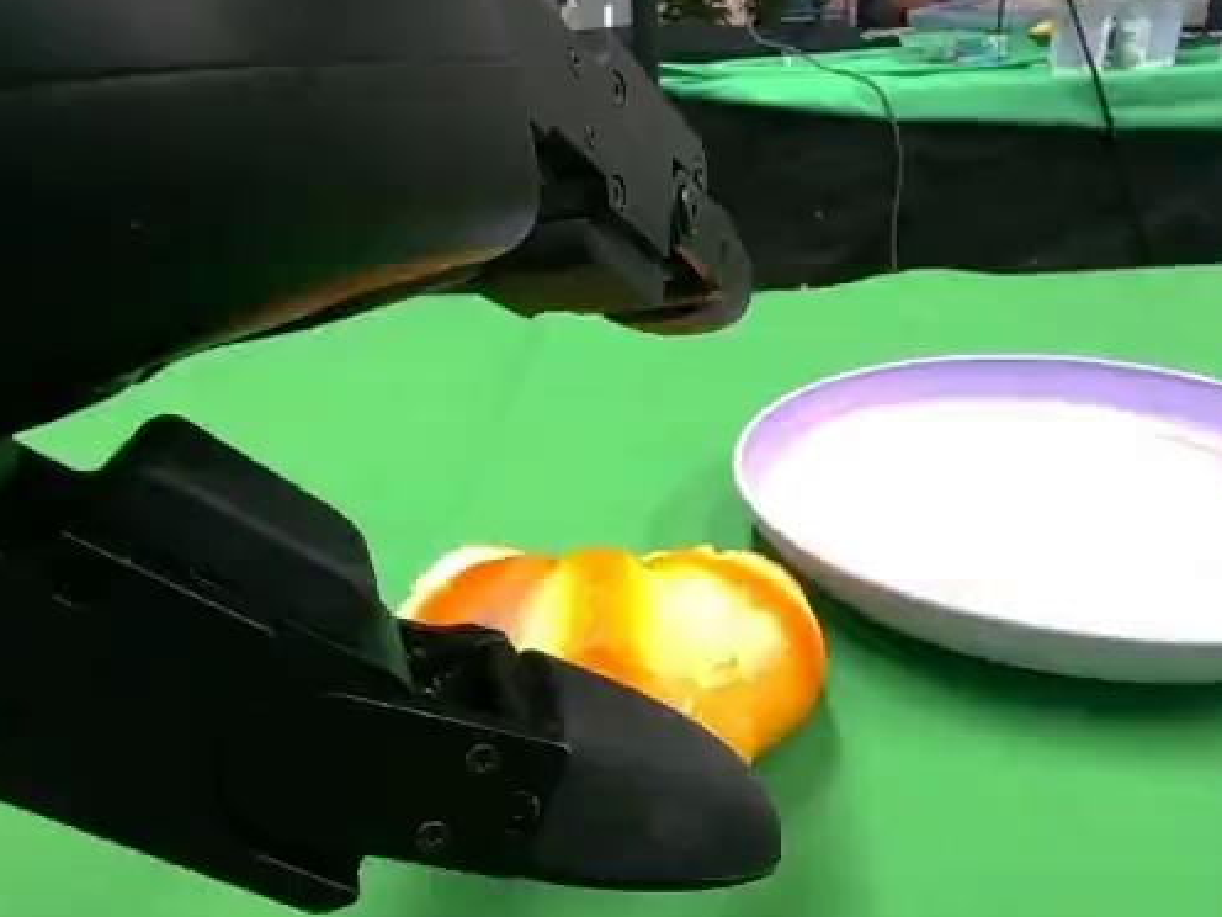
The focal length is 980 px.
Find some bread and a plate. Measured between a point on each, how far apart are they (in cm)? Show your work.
Bread: at (668, 629), depth ≈ 20.1 cm
Plate: at (1063, 513), depth ≈ 31.5 cm
Gap in the image plane ≈ 14.4 cm
Depth gap = 31.5 - 20.1 = 11.4 cm
Distance = √(gap in the image plane² + depth gap²) = √(14.4² + 11.4²) = 18.4 cm
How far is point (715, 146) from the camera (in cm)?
92.7
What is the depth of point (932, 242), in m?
0.93
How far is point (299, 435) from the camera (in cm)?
43.8
